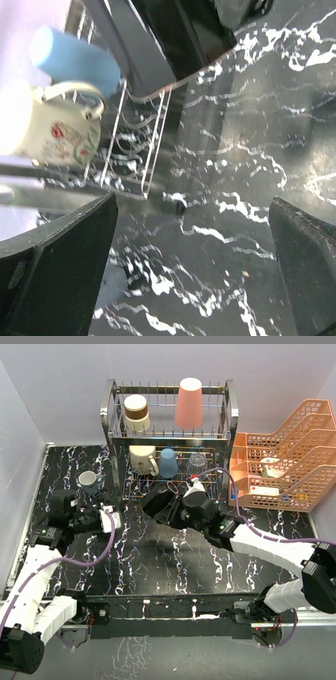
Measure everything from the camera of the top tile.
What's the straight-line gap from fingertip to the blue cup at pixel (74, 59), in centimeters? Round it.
32 centimeters
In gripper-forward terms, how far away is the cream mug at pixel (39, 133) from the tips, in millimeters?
183 millimeters
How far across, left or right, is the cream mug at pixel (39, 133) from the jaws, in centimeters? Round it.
20 centimeters left
